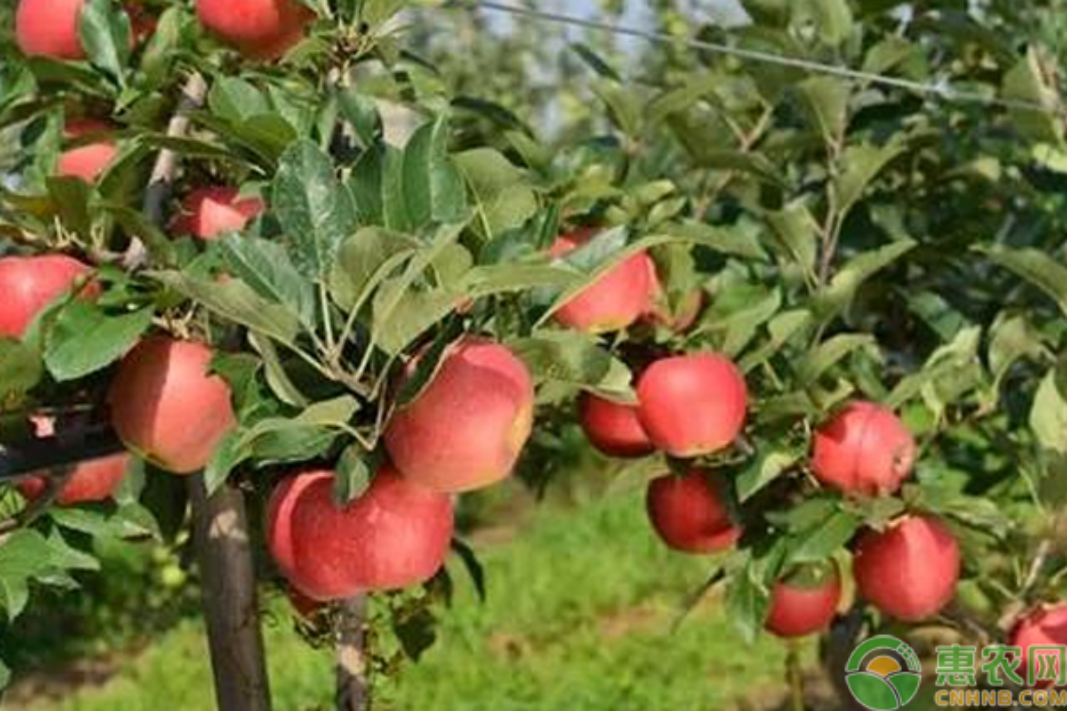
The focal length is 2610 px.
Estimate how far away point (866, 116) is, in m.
2.531
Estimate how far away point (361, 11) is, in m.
1.712
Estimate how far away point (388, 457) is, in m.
1.539
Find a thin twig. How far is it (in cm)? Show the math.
Position in the image: (166, 167)
Endpoints: (130, 269), (198, 71)
Span in pixels = √((198 - 130)² + (269 - 71)²) = 209 px
Actual span ≈ 13.7 cm
Depth = focal length × actual span / span in pixels = 2610 × 13.7 / 209 = 171.1 cm
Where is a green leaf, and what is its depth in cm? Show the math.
Position in the image: (237, 304)
Endpoints: (152, 272), (299, 331)
Span in pixels = √((299 - 152)² + (331 - 272)²) = 158 px
Actual span ≈ 8.8 cm
Depth = focal length × actual span / span in pixels = 2610 × 8.8 / 158 = 145.4 cm
